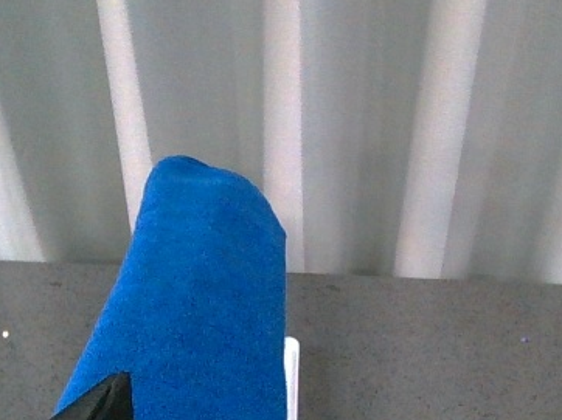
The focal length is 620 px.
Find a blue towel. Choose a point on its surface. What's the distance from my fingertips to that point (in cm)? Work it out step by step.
Where the fingertips would meet: at (374, 400), depth ≈ 10.2 cm
Blue towel: at (191, 318), depth ≈ 31.1 cm
Forward = object depth − fingertip depth = 31.1 − 10.2 = 20.9 cm
Right of the fingertips ≈ -7.3 cm
Down from the fingertips ≈ 0.3 cm
Distance = √(forward² + right² + down²) = √(20.9² + (-7.3)² + 0.3²) = 22.1 cm
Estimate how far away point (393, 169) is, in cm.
64.2
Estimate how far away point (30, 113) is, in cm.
60.3
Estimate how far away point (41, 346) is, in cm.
55.5
